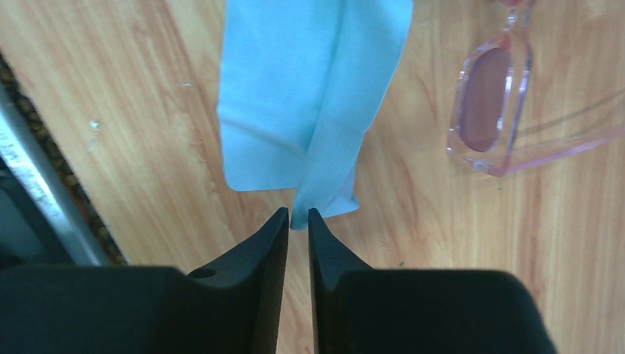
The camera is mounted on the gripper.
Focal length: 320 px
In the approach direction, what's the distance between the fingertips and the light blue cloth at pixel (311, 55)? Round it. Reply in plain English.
That'd be 6 cm.
